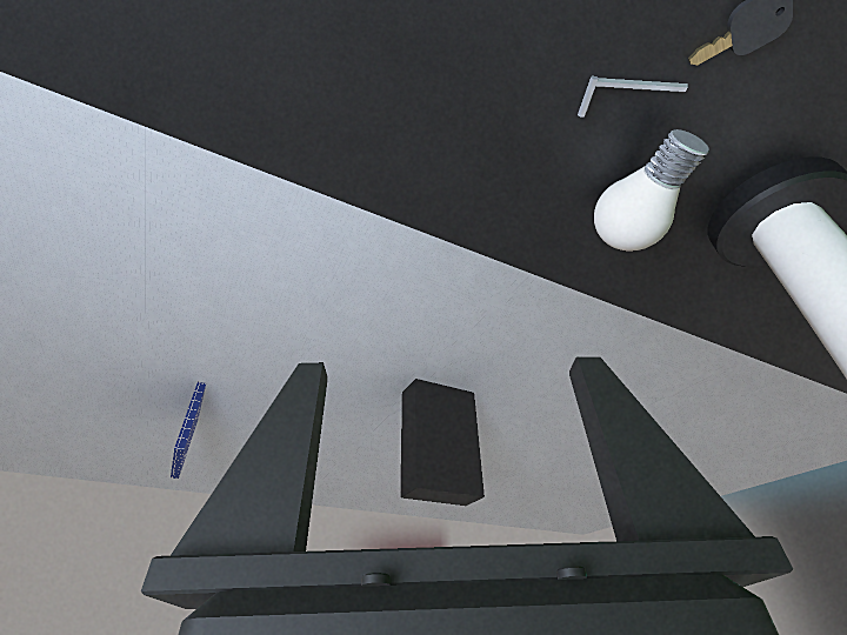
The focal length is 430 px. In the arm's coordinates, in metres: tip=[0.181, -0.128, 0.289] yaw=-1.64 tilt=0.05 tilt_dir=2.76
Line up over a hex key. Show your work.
Hex key: at (626, 85)
Spot straight below the gripper: (430, 52)
Gap right in the image ≈ 0.115 m
Gap up in the image ≈ -0.016 m
Image right, in the arm's axes = (cos(yaw), sin(yaw)) = (cos(-1.64), sin(-1.64)) = (-0.069, -0.998)
Image up, in the arm's axes = (-sin(yaw), cos(yaw)) = (0.998, -0.069)
Move = gap right · image right + gap up · image up = 0.115 · (-0.069, -0.998) + (-0.016) · (0.998, -0.069) = (-0.024, -0.114) m
New position = tip + move = (0.181, -0.128) + (-0.024, -0.114) = (0.157, -0.242) m
Length of the move = √((-0.024)² + (-0.114)²) = 0.116 m
Lined up before the move (within 0.02 m)? 0.116 ≥ 0.02, so no
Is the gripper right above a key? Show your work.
Key: at (748, 28)
Spot straight below the gripper: (430, 52)
Gap right in the image ≈ 0.171 m
Gap up in the image ≈ 0.014 m
Image right, in the arm's axes = (cos(yaw), sin(yaw)) = (cos(-1.64), sin(-1.64)) = (-0.069, -0.998)
Image up, in the arm's axes = (-sin(yaw), cos(yaw)) = (0.998, -0.069)
Move = gap right · image right + gap up · image up = 0.171 · (-0.069, -0.998) + 0.014 · (0.998, -0.069) = (0.002, -0.172) m
New position = tip + move = (0.181, -0.128) + (0.002, -0.172) = (0.183, -0.300) m
Length of the move = √(0.002² + (-0.172)²) = 0.172 m
Lined up (within 0.02 m)? 0.172 ≥ 0.02, so no
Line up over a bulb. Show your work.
Bulb: at (648, 195)
Spot straight below the gripper: (430, 52)
Gap right in the image ≈ 0.140 m
Gap up in the image ≈ -0.068 m
Image right, in the arm's axes = (cos(yaw), sin(yaw)) = (cos(-1.64), sin(-1.64)) = (-0.069, -0.998)
Image up, in the arm's axes = (-sin(yaw), cos(yaw)) = (0.998, -0.069)
Move = gap right · image right + gap up · image up = 0.140 · (-0.069, -0.998) + (-0.068) · (0.998, -0.069) = (-0.078, -0.135) m
New position = tip + move = (0.181, -0.128) + (-0.078, -0.135) = (0.103, -0.263) m
Length of the move = √((-0.078)² + (-0.135)²) = 0.156 m
Lined up before the move (within 0.02 m)? 0.156 ≥ 0.02, so no
